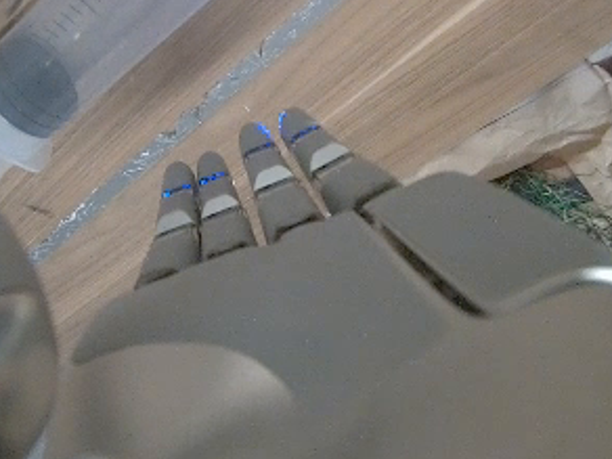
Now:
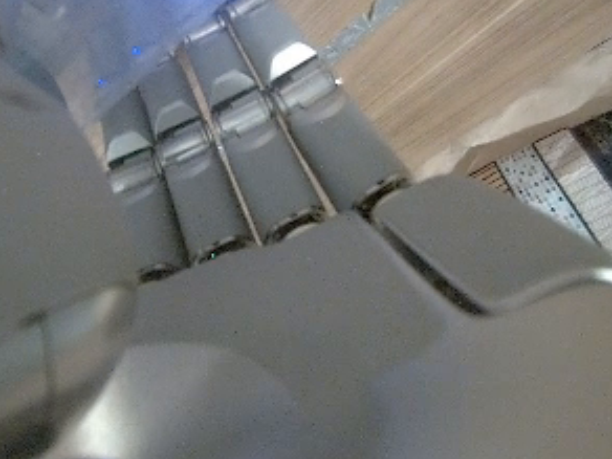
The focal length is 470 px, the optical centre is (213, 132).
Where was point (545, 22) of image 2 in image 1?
[431, 87]
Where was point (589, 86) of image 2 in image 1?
[487, 155]
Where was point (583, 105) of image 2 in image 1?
[481, 171]
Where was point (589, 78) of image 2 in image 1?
[487, 148]
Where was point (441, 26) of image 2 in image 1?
[330, 73]
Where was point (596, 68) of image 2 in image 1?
[493, 139]
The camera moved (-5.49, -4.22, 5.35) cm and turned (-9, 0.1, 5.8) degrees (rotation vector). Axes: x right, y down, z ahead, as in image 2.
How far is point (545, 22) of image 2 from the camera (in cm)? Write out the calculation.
Match in image 1: (431, 87)
Lens distortion: small, but non-square pixels can throw off triangulation
Depth ≈ 31.6 cm
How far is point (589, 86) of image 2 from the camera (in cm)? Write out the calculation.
Match in image 1: (487, 155)
Lens distortion: small
Corrected for the turn = (487, 155) rotated by (9, -0.1, -5.8) degrees = (486, 53)
Shift in x = 486 - 589 = -103 px
Pixels from centre = 486 - 213 = 273 px
Depth = (focal length · move right - pixels from centre · move ahead) / shift = (470 · (-5.49) - 273 · 5.35) / (-103) = (-2580.3 - 1460.55) / (-103) = -4040.85 / (-103) = 39.2 cm
